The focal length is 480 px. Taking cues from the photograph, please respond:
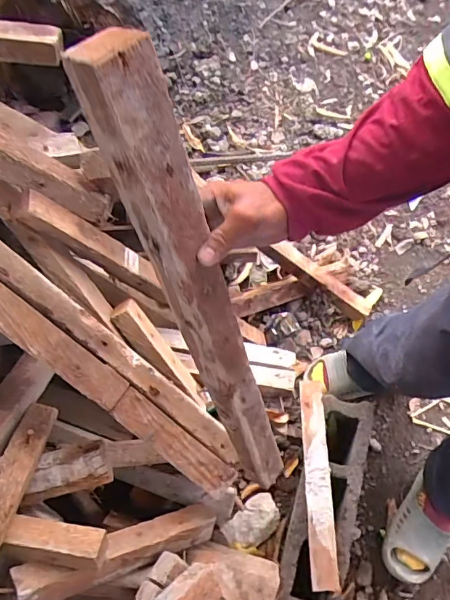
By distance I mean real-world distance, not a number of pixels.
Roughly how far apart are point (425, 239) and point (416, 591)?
35.63 inches

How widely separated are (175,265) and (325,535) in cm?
60.9

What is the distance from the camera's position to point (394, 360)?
0.723 m

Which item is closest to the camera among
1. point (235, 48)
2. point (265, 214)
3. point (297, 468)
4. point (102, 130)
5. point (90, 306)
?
point (102, 130)

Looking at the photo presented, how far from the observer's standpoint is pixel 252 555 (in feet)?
2.844

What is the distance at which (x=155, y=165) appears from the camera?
0.367 m

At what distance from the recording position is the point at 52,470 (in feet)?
2.454

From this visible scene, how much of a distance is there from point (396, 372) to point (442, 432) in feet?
1.816

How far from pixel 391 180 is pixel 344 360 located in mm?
729

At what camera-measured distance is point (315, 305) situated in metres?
1.277

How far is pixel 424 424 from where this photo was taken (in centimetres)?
115.7

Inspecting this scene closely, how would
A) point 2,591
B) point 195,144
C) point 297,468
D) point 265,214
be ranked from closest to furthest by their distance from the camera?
point 265,214 < point 2,591 < point 297,468 < point 195,144

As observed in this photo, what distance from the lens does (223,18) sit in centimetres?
193.0

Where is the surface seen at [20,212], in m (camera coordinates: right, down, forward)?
(-0.294, -0.126, 0.685)

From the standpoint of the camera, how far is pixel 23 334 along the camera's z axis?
25.87 inches

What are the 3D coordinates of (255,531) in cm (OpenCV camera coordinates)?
(5.8, 44.1, 90.7)

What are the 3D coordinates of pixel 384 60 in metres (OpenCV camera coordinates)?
(0.617, -0.929, 1.849)

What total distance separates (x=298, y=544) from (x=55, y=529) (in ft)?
1.414

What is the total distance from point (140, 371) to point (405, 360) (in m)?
0.392

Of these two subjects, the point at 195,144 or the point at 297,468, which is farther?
the point at 195,144

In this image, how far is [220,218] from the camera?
1.567ft

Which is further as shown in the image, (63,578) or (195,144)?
(195,144)

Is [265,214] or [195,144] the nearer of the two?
[265,214]
